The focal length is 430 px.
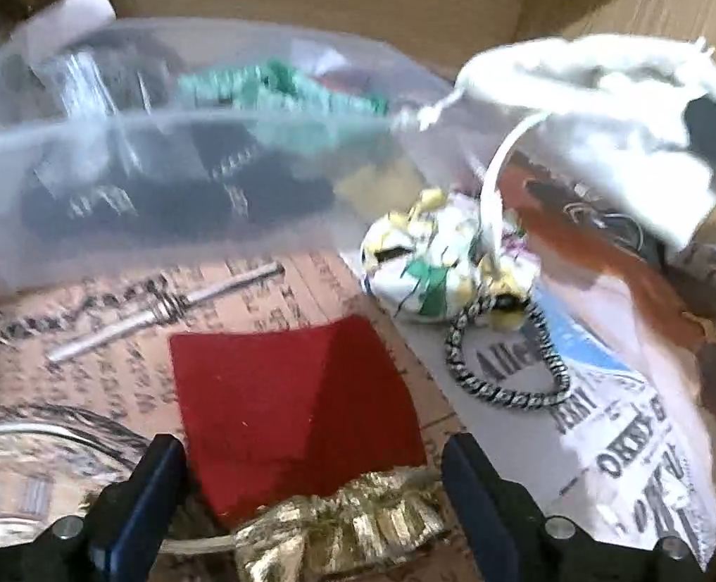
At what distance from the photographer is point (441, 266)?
0.171 metres

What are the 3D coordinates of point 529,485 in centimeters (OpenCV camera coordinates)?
(6.6, 7.1, 14.2)

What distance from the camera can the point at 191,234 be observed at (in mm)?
164

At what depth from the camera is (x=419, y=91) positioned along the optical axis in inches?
10.29

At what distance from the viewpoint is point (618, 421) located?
0.168 meters

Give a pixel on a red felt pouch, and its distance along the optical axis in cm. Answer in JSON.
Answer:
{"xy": [293, 411], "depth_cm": 13.3}

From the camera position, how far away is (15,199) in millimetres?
109

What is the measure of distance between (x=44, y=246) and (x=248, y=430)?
104mm

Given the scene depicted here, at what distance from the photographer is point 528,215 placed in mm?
305

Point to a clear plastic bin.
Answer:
[132, 178]

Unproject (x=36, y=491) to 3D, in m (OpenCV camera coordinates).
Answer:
(-0.095, 0.059, 0.092)

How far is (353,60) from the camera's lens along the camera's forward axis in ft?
0.958

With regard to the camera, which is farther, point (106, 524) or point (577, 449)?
point (577, 449)

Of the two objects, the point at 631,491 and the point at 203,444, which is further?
the point at 631,491

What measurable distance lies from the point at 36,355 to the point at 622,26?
20.42 inches

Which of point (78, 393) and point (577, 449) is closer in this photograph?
point (78, 393)

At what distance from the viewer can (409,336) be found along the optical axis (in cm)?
17.7

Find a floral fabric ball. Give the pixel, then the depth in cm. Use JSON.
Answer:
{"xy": [441, 268], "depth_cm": 17.0}

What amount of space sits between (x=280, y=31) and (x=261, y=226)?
166 mm

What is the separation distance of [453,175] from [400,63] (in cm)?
12.8
